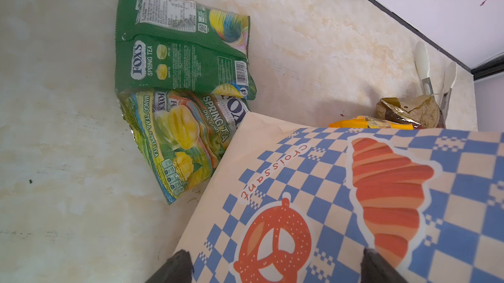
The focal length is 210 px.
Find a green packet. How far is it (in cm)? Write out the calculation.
Pixel: (180, 41)
Opposite edges: (184, 89), (188, 0)
Span in pixels = √((188 − 184)² + (89 − 0)²) = 89 px
Actual span ≈ 11.6 cm
Depth = focal length × actual span ÷ span in pixels = 210 × 11.6 ÷ 89 = 27.4 cm
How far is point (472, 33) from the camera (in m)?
0.633
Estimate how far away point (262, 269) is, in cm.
13.5
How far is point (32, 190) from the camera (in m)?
0.216
